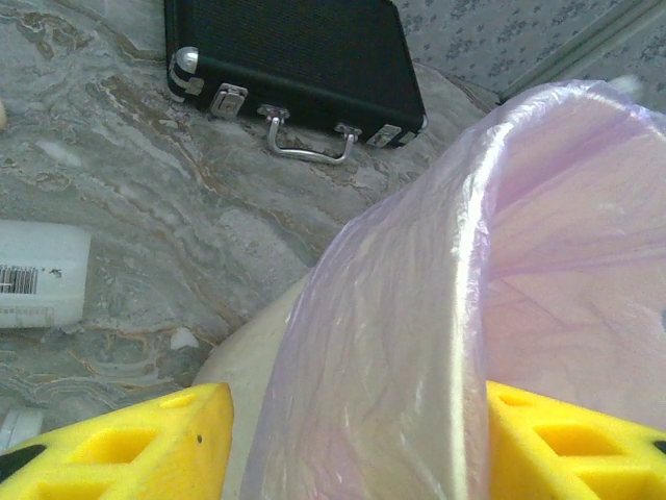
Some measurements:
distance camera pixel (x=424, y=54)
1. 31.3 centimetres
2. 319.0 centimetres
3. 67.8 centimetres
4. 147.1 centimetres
3.
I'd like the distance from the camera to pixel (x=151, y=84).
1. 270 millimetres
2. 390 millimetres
2.
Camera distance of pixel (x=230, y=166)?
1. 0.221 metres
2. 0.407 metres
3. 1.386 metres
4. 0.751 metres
2.
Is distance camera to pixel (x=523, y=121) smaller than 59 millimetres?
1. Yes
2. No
2.
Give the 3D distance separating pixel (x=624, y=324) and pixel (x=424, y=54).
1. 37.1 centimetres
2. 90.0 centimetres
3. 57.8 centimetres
3.
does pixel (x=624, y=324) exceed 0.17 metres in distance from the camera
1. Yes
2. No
1.
